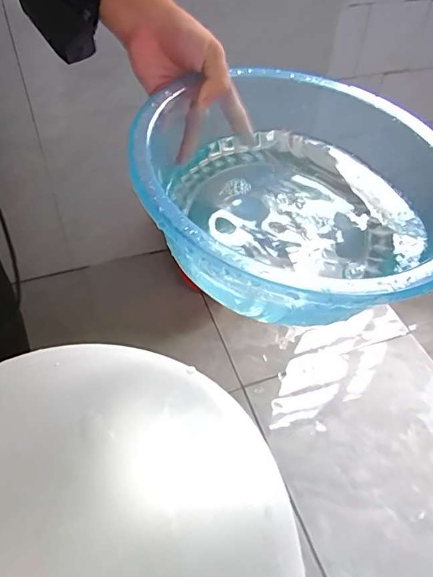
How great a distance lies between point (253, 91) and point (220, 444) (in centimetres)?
30.0

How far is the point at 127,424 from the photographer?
389 mm

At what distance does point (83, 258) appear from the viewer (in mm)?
1073

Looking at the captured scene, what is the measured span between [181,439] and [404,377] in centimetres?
69.7

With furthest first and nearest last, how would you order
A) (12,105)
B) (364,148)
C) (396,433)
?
(396,433), (12,105), (364,148)

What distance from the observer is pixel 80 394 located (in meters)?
0.404

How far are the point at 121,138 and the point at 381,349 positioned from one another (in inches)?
27.61

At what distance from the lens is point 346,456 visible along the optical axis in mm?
831

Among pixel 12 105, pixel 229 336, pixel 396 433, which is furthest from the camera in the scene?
pixel 229 336

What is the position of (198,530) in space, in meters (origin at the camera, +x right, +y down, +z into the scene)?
(-0.012, 0.168, 0.345)

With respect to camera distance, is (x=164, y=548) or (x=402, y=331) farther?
(x=402, y=331)

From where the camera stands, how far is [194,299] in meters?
1.031

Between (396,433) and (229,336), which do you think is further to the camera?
(229,336)

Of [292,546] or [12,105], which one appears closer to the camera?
[292,546]

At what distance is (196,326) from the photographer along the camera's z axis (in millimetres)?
995

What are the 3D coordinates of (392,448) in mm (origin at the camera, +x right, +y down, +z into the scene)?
(313, 279, 844)

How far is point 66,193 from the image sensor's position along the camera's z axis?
0.920 meters

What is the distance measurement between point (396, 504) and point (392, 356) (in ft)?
0.962

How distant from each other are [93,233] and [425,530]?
836 millimetres

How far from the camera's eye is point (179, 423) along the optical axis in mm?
393

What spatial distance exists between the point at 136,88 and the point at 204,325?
504 mm

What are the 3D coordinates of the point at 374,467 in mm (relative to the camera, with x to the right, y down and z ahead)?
(272, 302, 823)

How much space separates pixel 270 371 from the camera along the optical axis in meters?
0.940
